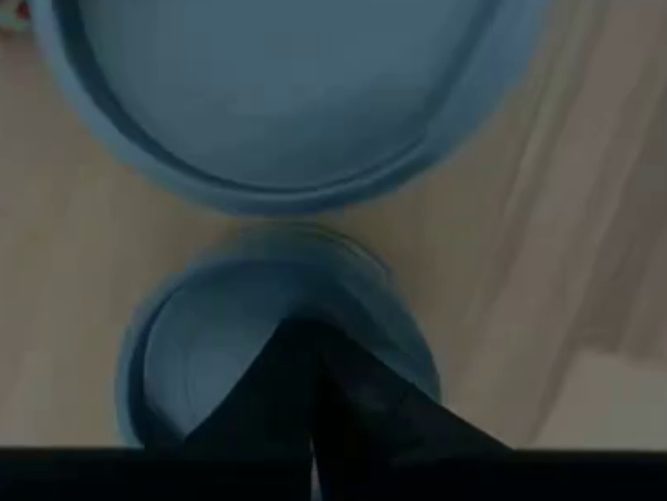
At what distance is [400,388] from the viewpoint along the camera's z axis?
0.076 meters

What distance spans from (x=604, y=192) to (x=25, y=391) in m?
0.176

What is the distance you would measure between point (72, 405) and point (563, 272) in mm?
150

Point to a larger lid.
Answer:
(281, 67)

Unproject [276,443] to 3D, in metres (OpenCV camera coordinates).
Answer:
(-0.006, 0.022, 0.059)

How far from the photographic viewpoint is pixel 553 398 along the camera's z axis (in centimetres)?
18.4

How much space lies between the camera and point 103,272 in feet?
0.426

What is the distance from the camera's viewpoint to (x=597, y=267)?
0.174 meters

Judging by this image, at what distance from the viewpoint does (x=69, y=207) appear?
0.415ft

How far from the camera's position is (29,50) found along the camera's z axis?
0.390 ft

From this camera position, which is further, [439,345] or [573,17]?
[439,345]

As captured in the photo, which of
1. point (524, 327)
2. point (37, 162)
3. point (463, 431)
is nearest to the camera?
point (463, 431)

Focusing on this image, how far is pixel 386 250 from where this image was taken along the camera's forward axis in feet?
0.572

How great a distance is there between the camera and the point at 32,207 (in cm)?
12.7

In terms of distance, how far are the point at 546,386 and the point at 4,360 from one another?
165 millimetres

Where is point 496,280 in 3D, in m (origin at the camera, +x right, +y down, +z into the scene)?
(0.050, 0.009, 0.176)

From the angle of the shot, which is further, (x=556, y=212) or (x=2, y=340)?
(x=556, y=212)

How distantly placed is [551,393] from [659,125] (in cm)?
8.7
